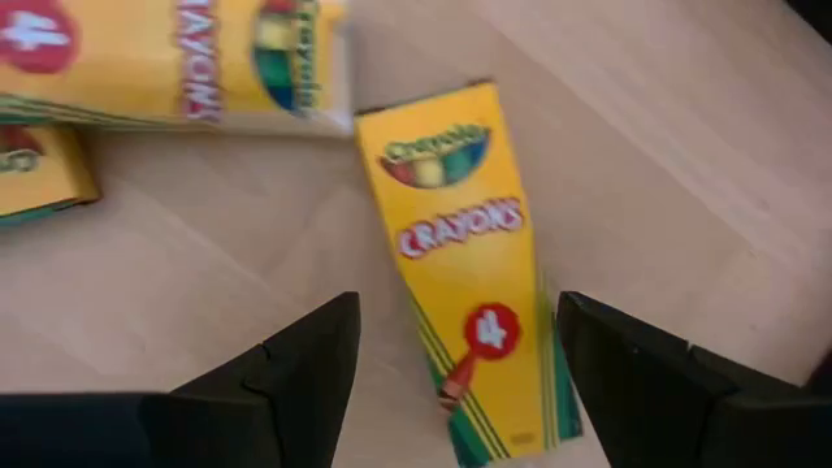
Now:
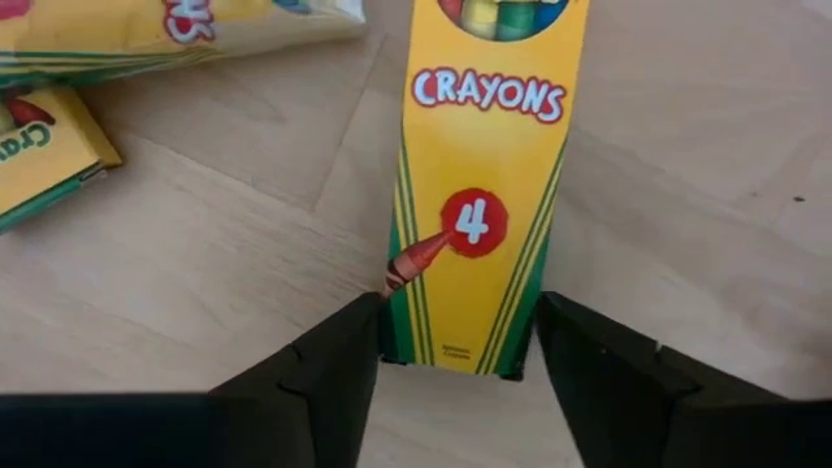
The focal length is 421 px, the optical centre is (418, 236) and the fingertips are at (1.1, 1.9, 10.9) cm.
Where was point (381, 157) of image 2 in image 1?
[342, 242]
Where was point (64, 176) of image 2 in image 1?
[38, 203]
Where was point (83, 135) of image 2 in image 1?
[69, 171]
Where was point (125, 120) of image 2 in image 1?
[112, 162]
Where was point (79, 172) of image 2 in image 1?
[54, 203]
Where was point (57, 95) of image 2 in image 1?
[57, 133]
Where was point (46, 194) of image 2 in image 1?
[16, 215]
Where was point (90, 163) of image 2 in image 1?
[67, 196]
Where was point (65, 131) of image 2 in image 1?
[52, 164]
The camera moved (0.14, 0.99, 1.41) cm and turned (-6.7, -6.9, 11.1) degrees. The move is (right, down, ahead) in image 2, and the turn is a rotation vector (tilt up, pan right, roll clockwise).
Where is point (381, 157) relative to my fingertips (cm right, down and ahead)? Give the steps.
Same point in image 1: (342, 242)
Lens distortion: small
With the camera's turn undone = (342, 242) rotated by (6.7, 6.9, -11.1) degrees = (391, 203)
Shift in y = 203 - 157 = 46 px
Pixels from centre = 203 - 236 = -33 px
Depth = (focal length * move down - pixels from centre * move ahead) / shift = (421 * 0.99 - (-33) * 1.41) / 46 = (416.79 - (-46.53)) / 46 = 463.32 / 46 = 10.1 cm
Right of the camera = (x - centre x) * depth / focal length = (381 - 418) * 10.1 / 421 = -0.9 cm
Down from the camera = (y - centre y) * depth / focal length = (157 - 236) * 10.1 / 421 = -1.9 cm
From the fingertips = (right, down, depth) - fingertips = (-0.9, -1.9, 10.1) - (1.1, 1.9, 10.9) = (-2.0, -3.8, -0.8) cm
Between the fingers? no
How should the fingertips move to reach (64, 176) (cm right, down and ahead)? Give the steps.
Same point in image 1: (38, 203)
Lens distortion: small
With the camera's turn undone = (38, 203) rotated by (6.7, 6.9, -11.1) degrees = (116, 222)
Shift in x = 116 - 64 = 52 px
Pixels from centre = 116 - 418 = -302 px
Depth = (focal length * move right - pixels from centre * move ahead) / shift = (421 * 0.14 - (-302) * 1.41) / 52 = (58.94 - (-425.82)) / 52 = 484.76 / 52 = 9.3 cm
Right of the camera: about -8.0 cm
Down from the camera: about -1.3 cm
From the fingertips = (right, down, depth) - fingertips = (-8.0, -1.3, 9.3) - (1.1, 1.9, 10.9) = (-9.1, -3.2, -1.6) cm
Between the fingers? no
